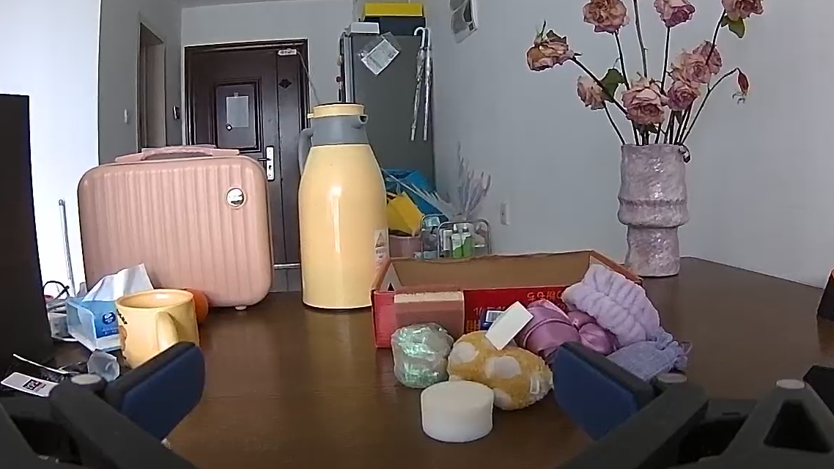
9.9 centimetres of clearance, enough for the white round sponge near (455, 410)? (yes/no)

Yes.

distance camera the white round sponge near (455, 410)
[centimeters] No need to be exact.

41

